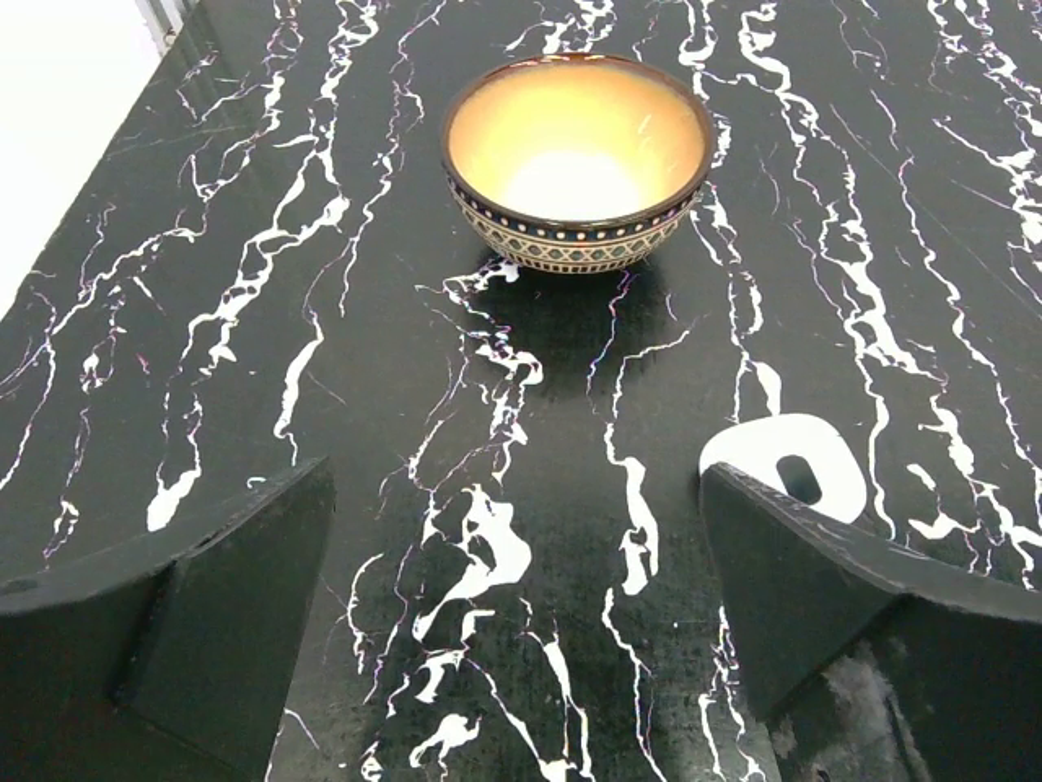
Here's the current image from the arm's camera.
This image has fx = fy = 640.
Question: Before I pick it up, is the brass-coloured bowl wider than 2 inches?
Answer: yes

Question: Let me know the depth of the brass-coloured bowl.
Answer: 11.7 inches

